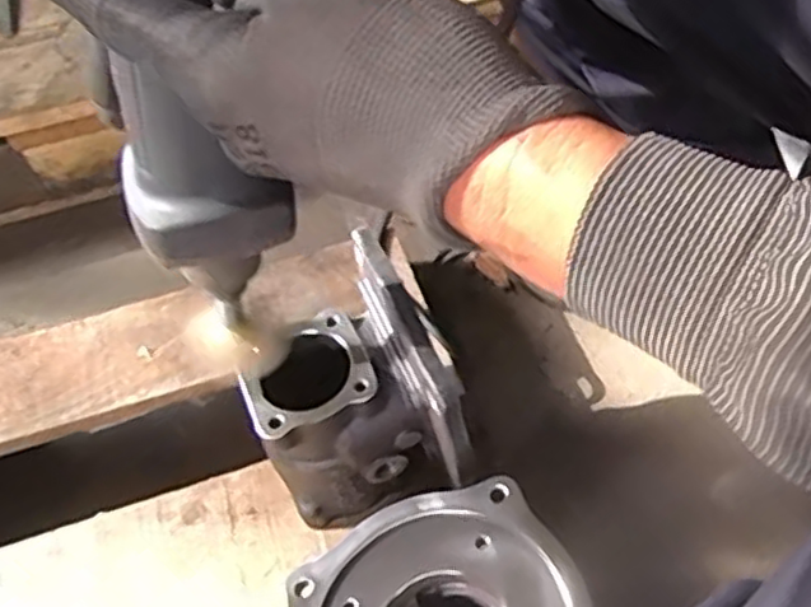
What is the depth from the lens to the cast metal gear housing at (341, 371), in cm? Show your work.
Opposite edges: (353, 231), (468, 485)
True span across the view ≈ 17.2 cm
Span in the image = √((468 - 353)² + (485 - 231)²) = 279 px
Focal length ≈ 830 px
Distance from the camera = focal length · true span / span in the image = 830 · 17.2 / 279 = 51.2 cm
